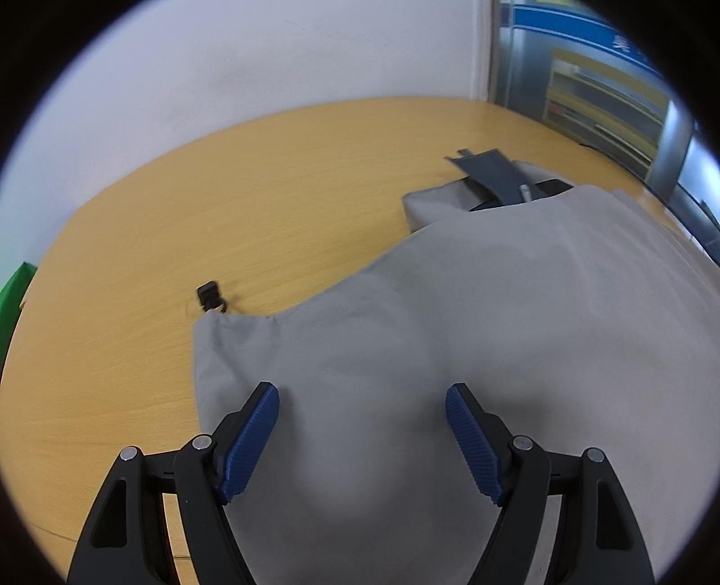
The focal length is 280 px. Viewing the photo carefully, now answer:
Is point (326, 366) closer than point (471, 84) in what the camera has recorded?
Yes

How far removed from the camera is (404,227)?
0.211 m

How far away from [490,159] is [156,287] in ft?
1.139

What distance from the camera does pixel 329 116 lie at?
1.463 feet

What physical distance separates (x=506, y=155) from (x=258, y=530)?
1.528 ft

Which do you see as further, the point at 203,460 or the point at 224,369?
the point at 224,369

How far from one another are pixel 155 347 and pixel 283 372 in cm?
10.5

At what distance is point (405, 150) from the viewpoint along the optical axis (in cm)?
31.0

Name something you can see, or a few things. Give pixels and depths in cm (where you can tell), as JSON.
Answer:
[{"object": "black cord toggle", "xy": [209, 295]}, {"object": "light grey garment", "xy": [473, 315], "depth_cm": 14.1}, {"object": "wooden table", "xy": [248, 189], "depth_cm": 27.0}, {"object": "white wall", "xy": [225, 59]}]

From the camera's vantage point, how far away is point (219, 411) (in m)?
0.117

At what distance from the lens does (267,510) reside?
9.5 cm

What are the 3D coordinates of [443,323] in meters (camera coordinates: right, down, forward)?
(0.042, 0.006, 0.141)

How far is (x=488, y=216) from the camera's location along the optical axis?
0.582ft

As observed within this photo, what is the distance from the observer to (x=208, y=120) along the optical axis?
1.496 feet

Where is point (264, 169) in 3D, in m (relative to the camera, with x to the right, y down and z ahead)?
(-0.122, -0.175, 0.301)

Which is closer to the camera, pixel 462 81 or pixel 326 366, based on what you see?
pixel 326 366

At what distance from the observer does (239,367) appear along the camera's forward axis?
13.4cm

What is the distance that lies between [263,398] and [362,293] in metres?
0.081
